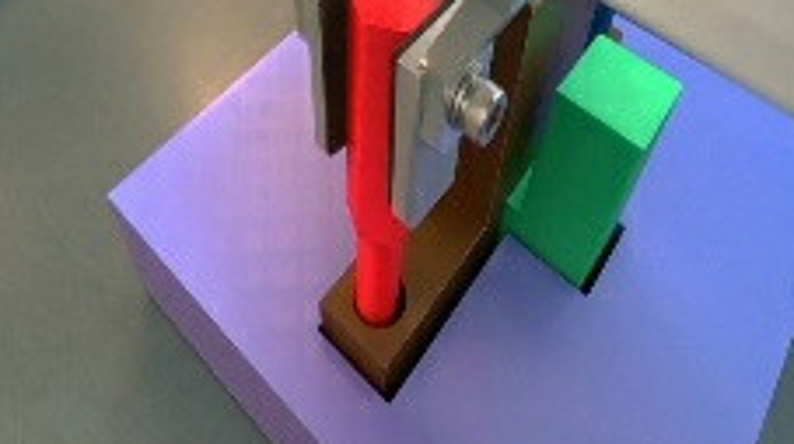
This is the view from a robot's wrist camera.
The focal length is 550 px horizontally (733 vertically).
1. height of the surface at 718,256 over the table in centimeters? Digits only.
5.3
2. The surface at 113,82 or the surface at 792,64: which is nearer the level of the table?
surface at 113,82
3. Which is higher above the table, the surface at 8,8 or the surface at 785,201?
surface at 785,201
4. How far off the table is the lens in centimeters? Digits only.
22.1
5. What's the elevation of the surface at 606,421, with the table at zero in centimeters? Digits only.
5.3
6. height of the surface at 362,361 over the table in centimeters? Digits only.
5.8
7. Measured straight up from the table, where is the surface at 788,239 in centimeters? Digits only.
5.3
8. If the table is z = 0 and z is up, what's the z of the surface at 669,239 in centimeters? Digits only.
5.3
